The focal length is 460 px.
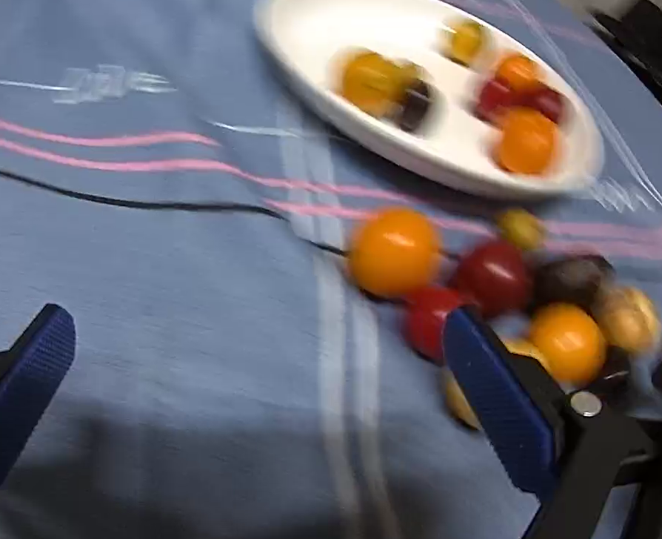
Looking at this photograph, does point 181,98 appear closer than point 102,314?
No

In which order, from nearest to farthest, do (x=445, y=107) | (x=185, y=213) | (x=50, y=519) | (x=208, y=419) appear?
(x=50, y=519), (x=208, y=419), (x=185, y=213), (x=445, y=107)

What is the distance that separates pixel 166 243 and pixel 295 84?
0.113 metres

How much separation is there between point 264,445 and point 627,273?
0.807ft

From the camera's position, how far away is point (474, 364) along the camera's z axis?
0.341 ft

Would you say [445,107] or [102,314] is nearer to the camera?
[102,314]

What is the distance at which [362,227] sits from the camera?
0.182 m

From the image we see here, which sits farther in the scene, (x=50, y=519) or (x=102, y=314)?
(x=102, y=314)

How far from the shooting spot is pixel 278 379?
0.161 meters

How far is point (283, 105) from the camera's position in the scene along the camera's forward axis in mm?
244

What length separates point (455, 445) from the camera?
0.166m

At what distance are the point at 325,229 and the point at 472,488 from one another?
0.129 m

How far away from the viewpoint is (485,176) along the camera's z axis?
0.673ft

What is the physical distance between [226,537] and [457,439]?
0.304ft

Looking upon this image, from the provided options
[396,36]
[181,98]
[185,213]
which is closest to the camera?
[185,213]

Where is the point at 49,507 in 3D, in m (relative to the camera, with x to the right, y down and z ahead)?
(-0.081, 0.080, 0.109)

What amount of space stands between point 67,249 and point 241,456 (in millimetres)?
103

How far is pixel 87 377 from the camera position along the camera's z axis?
0.449ft

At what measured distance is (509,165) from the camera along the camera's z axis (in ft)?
0.826

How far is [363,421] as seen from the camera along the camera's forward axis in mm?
162

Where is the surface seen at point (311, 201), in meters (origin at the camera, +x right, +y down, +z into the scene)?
(-0.009, -0.032, 0.212)

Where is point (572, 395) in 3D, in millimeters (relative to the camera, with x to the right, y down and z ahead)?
(49, 27, 81)

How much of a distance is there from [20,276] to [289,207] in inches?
4.77
